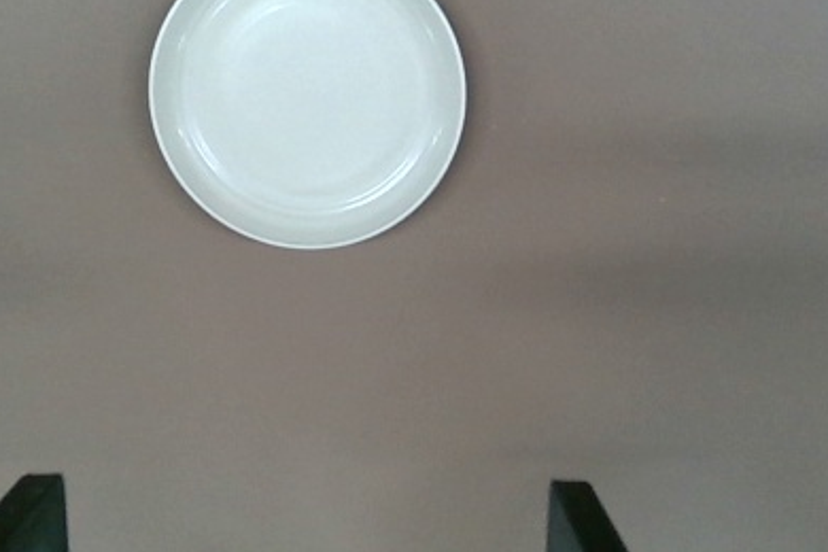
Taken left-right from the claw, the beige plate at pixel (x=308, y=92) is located 0.024 m to the left.
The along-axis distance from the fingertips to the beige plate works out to 0.385 m.
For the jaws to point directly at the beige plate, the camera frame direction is up.
